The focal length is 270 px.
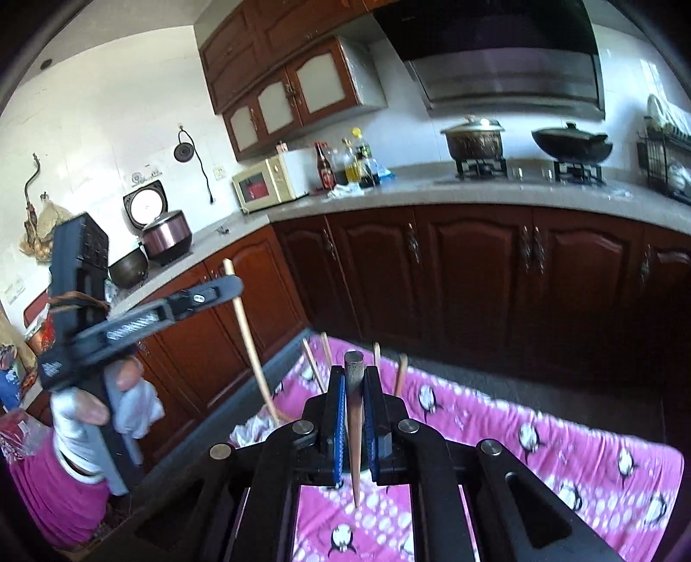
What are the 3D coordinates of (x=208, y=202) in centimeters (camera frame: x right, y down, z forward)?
(-92.0, -69.4, 148.8)

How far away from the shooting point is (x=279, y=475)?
5.9 centimetres

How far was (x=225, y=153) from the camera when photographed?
4.926 ft

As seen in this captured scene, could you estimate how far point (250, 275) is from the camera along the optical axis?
1280 millimetres

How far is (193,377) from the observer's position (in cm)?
109.6

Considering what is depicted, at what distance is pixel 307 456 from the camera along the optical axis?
2.81 inches

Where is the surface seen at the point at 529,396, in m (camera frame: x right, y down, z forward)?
(0.753, 0.370, 0.874)

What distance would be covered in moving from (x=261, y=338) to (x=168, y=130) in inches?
59.05

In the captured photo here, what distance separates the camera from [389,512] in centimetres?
31.0

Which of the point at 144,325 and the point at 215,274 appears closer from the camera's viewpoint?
the point at 144,325

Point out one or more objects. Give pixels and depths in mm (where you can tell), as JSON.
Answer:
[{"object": "cloth", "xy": [540, 436], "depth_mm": 287}, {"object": "grey counter", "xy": [432, 194], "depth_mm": 761}, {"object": "brown chopstick", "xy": [355, 432]}, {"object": "pot", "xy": [473, 140], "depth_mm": 710}, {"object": "wok", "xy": [572, 145]}]

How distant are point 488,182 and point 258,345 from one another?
1310 mm

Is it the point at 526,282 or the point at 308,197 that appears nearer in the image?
the point at 526,282

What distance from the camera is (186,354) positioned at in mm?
1057

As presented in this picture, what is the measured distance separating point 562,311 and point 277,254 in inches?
52.74

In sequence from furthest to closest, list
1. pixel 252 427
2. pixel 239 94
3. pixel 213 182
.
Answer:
pixel 213 182
pixel 239 94
pixel 252 427

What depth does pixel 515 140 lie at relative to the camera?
0.865 meters

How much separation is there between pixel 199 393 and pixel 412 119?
69.04 inches
